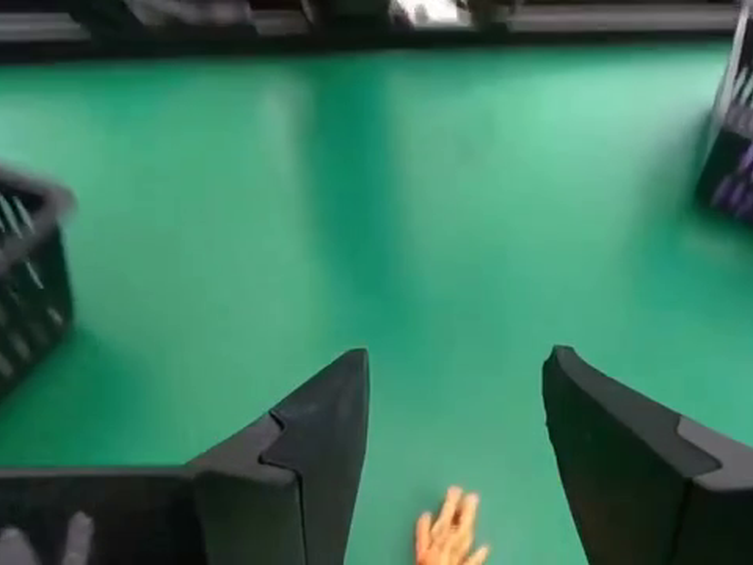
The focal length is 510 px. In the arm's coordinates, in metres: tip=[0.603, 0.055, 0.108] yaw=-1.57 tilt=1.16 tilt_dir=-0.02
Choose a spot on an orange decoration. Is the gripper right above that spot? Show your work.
Orange decoration: pixel (449, 532)
Where the gripper would land: (433, 505)
Offset right in the image ~ 0.005 m
Offset up in the image ~ -0.008 m
Image right, in the arm's axes = (cos(yaw), sin(yaw)) = (cos(-1.57), sin(-1.57)) = (0.001, -1.000)
Image up, in the arm's axes = (-sin(yaw), cos(yaw)) = (1.000, 0.001)
Move = offset right * image right + offset up * image up = 0.005 * (0.001, -1.000) + (-0.008) * (1.000, 0.001) = (-0.008, -0.005) m
Goal = tip + move = (0.603, 0.055) + (-0.008, -0.005) = (0.595, 0.050) m
Distance to move = sqrt((-0.008)**2 + (-0.005)**2) = 0.009 m
Lined up (within 0.02 m)? 0.009 < 0.02, so yes
